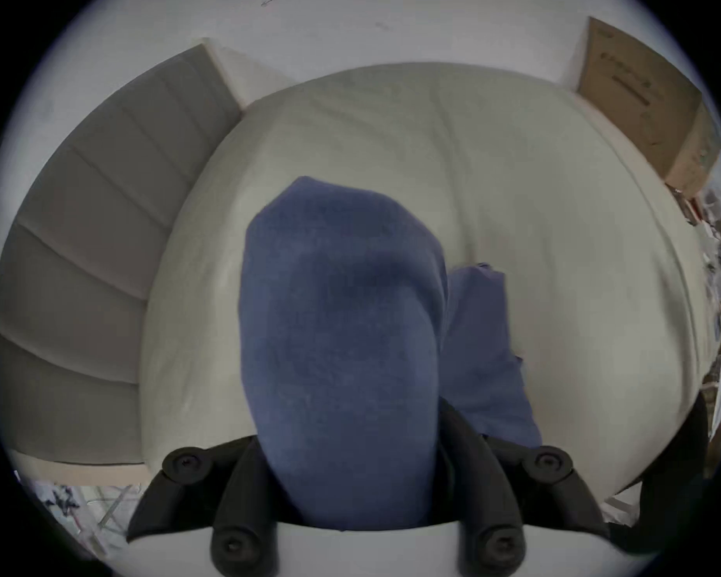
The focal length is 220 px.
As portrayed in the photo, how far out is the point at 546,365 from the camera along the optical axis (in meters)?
0.153

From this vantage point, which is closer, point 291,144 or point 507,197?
point 507,197

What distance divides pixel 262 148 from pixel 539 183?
50.7 cm

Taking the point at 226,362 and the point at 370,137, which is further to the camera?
the point at 370,137

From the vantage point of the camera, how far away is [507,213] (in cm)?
21.4

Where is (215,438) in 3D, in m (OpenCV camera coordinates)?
(-0.179, 0.183, 0.192)

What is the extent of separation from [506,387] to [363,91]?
64.5 cm

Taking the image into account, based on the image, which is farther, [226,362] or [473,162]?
[473,162]

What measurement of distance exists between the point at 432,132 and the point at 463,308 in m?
0.295

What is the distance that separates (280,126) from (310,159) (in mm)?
215

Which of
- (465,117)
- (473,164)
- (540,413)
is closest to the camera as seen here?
(540,413)

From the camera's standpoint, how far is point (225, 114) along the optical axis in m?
0.485

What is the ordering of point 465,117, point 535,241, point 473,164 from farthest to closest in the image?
1. point 465,117
2. point 473,164
3. point 535,241

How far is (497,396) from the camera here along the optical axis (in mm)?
155

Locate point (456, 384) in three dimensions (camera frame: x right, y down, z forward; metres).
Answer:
(0.081, 0.081, 0.165)

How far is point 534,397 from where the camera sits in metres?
0.146

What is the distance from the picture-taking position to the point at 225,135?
1.644 ft

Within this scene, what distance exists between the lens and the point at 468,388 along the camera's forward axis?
16.2 centimetres

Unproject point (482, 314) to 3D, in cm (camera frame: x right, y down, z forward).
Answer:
(11.1, 2.4, 18.1)

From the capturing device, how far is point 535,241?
196 mm

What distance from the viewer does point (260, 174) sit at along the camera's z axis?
0.334 m

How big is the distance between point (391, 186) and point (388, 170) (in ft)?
0.111

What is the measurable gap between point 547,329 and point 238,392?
33.2cm
